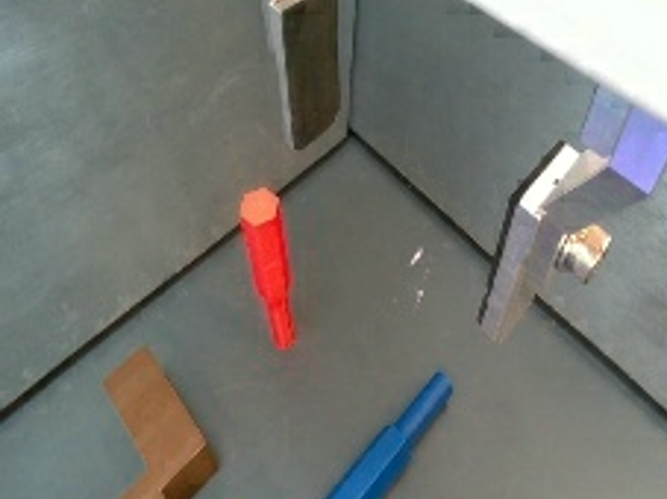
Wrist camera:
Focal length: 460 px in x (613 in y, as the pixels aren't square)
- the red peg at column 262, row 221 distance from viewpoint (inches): 9.9
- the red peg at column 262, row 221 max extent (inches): 3.9
